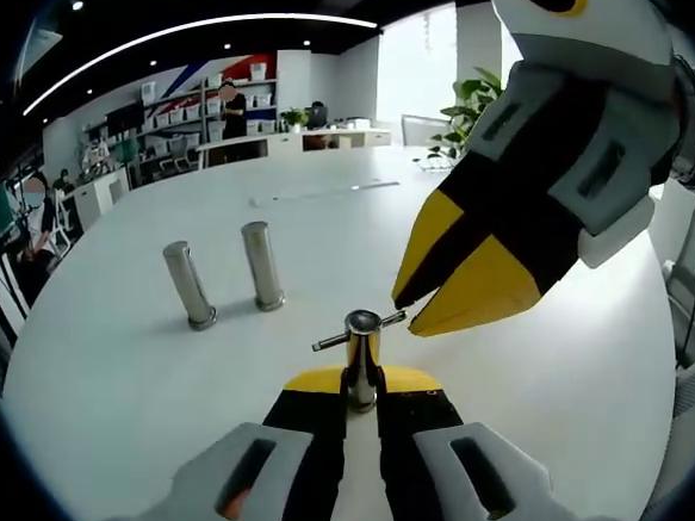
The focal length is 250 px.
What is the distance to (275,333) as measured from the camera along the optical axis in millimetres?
166

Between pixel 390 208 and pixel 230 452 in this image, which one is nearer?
pixel 230 452

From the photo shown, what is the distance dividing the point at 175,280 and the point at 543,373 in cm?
25.7

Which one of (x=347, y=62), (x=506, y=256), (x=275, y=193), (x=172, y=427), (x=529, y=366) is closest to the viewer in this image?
(x=506, y=256)

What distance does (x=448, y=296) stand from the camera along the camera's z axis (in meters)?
0.078

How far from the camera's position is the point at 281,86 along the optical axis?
416.0 centimetres

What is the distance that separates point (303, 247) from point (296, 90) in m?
5.447

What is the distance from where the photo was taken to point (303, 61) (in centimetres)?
407.5

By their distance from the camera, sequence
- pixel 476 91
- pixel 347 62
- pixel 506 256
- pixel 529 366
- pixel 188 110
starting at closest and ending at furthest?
1. pixel 506 256
2. pixel 529 366
3. pixel 476 91
4. pixel 188 110
5. pixel 347 62

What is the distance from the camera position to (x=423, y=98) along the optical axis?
2926mm

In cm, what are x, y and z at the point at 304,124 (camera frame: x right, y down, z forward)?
(-57.0, -175.8, 291.1)

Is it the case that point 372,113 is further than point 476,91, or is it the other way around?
point 372,113

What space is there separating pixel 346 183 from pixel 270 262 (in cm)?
36.7

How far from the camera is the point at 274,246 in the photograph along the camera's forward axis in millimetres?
272

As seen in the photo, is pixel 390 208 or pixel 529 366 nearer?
pixel 529 366

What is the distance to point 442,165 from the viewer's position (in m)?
0.725

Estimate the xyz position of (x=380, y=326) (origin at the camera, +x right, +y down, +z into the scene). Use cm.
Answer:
(1.3, 2.5, 9.4)

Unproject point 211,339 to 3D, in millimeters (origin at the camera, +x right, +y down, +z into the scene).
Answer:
(-98, 57, 156)

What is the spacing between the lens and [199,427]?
9.9 cm

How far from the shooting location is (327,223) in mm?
322

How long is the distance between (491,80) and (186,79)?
567.1cm

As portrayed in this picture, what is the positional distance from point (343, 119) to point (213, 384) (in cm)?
413.8

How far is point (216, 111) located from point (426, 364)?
515.5 centimetres
